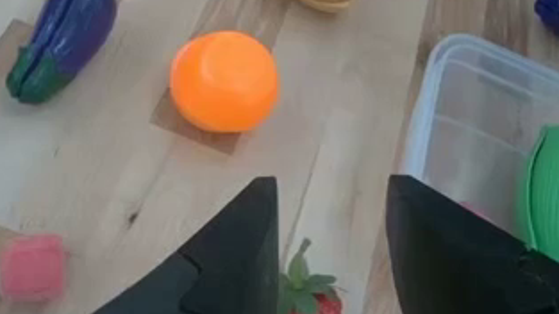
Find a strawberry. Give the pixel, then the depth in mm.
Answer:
(309, 313), 259 mm

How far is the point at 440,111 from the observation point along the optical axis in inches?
14.06

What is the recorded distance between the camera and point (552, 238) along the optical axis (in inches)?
12.08

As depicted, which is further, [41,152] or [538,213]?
[538,213]

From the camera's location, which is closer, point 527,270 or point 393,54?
point 527,270

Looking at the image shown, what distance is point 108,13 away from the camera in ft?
0.941

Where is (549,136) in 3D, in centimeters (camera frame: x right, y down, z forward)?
(14.9, -1.2, 32.1)

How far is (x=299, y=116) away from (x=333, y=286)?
9.3cm

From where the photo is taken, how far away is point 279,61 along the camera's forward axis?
337 millimetres

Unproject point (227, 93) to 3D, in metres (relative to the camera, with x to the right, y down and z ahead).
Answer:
(-0.025, -0.030, 0.275)

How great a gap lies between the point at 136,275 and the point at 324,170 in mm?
112

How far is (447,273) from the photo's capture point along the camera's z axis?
0.259ft

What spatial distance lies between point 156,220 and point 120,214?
1.7 cm

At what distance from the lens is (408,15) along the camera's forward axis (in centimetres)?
38.0

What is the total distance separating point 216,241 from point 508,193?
1.008ft

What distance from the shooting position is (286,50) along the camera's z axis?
342 mm

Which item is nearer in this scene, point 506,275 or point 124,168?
point 506,275

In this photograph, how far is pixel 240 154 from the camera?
309 mm
